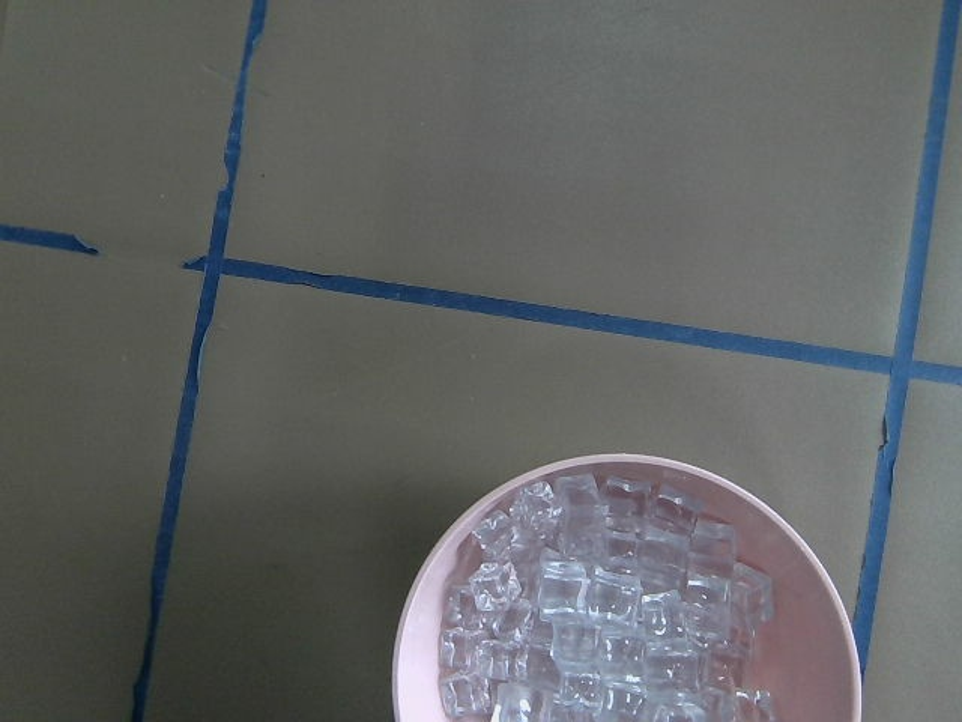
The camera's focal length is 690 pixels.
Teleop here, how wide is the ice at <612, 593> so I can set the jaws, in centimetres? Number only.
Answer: 2.4
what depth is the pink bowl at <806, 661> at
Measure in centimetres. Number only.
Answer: 32.6
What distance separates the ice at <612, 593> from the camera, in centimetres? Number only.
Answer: 34.5
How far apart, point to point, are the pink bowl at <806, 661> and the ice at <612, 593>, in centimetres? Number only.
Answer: 9.3
